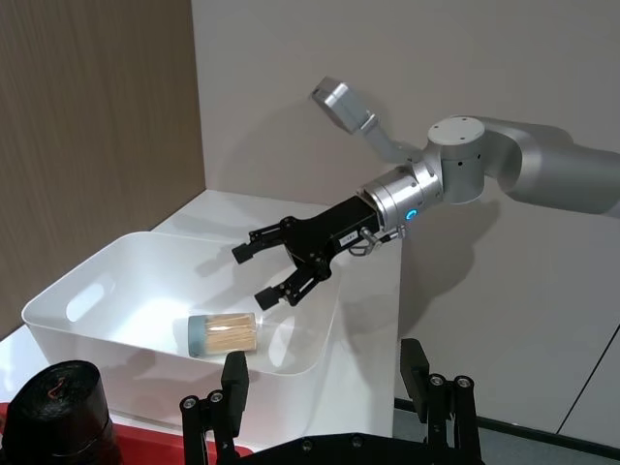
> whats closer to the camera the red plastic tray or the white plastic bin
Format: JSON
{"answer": "red plastic tray"}
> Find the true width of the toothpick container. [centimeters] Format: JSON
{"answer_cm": 4.5}
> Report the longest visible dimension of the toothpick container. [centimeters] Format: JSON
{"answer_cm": 7.9}
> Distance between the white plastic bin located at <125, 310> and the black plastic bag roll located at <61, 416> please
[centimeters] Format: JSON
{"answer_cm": 31.0}
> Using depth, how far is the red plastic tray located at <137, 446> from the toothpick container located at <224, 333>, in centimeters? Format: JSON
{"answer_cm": 16.1}
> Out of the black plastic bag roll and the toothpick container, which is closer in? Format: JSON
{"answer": "black plastic bag roll"}
